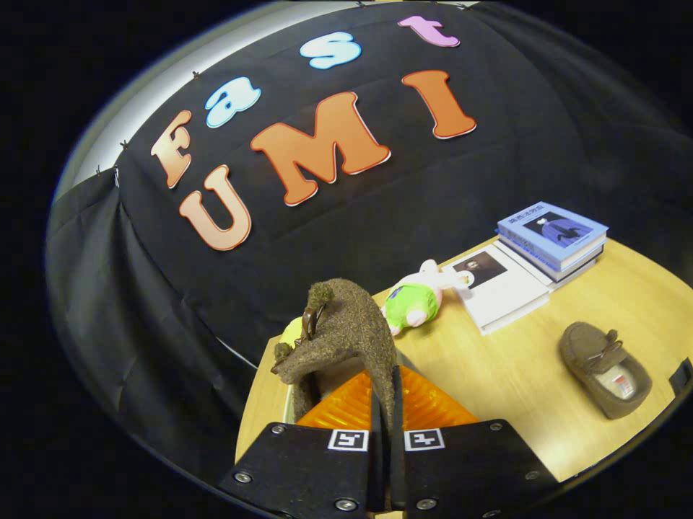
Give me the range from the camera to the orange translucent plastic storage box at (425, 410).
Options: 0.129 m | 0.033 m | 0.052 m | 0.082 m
0.082 m

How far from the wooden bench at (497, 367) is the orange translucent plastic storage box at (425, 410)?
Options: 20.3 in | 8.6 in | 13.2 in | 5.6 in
13.2 in

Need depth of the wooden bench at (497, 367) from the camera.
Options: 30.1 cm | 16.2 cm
30.1 cm

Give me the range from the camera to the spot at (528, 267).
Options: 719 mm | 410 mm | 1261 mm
410 mm

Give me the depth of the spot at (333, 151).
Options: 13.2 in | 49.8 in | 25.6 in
25.6 in

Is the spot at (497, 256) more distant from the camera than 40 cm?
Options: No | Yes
Yes

